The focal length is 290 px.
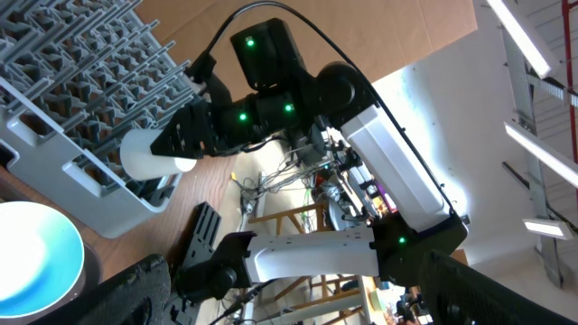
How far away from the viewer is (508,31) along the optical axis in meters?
3.197

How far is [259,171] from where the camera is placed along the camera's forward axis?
2.872 metres

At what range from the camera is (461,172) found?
4160 mm

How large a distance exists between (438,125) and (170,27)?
393.5cm

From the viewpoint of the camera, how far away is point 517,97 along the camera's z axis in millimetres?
3684

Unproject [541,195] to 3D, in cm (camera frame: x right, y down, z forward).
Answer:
(351.0, 45.8, 407.4)

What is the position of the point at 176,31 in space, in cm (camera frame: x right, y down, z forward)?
(-31.5, -36.1, 79.9)

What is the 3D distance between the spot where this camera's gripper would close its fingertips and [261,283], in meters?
0.424

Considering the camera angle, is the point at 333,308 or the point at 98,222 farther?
the point at 333,308

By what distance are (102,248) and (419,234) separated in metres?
0.454

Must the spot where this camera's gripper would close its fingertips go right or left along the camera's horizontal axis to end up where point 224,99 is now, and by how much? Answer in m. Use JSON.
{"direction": "left", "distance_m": 0.089}

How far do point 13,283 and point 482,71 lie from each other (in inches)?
177.39

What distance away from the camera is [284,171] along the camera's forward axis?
290.9 cm

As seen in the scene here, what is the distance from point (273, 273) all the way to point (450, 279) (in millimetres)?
411

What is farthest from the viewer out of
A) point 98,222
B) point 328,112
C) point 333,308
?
point 333,308

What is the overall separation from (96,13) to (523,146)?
4.828m

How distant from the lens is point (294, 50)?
1.085 feet

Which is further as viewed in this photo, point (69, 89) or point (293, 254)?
point (69, 89)

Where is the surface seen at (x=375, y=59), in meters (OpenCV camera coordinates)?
(0.240, -0.296, 0.836)

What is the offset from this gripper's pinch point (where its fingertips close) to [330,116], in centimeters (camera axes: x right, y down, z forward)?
(4.5, -8.6, 24.1)

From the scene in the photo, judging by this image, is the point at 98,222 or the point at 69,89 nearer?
the point at 98,222

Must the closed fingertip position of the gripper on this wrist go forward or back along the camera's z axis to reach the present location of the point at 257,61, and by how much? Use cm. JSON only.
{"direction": "forward", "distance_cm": 23.4}

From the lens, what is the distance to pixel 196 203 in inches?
26.39

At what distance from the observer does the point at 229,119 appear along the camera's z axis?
364 mm

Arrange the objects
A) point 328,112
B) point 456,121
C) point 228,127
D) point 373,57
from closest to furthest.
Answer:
point 328,112 < point 228,127 < point 373,57 < point 456,121

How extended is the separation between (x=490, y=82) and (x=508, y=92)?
0.262m

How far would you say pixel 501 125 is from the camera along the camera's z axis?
3859mm
